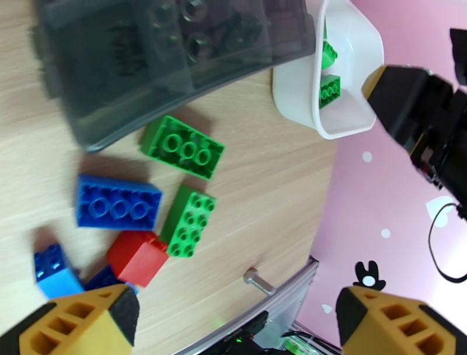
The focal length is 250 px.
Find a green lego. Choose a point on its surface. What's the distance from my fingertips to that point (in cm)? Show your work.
Where the fingertips would meet: at (241, 303), depth ≈ 9.0 cm
Green lego: at (171, 142), depth ≈ 17.4 cm
Ahead = object depth - fingertip depth = 17.4 - 9.0 = 8.4 cm
Right of the fingertips ≈ -4.9 cm
Down from the fingertips ≈ -7.8 cm
Distance = √(ahead² + right² + down²) = √(8.4² + (-4.9)² + (-7.8)²) = 12.5 cm
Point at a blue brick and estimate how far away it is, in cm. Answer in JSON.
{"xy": [104, 279], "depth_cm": 17.3}
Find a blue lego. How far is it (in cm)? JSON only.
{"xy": [109, 204], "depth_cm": 14.9}
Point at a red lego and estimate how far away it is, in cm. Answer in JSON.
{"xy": [136, 256], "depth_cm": 16.8}
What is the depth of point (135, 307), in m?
0.086
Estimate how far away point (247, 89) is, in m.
0.226
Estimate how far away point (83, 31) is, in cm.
7.1
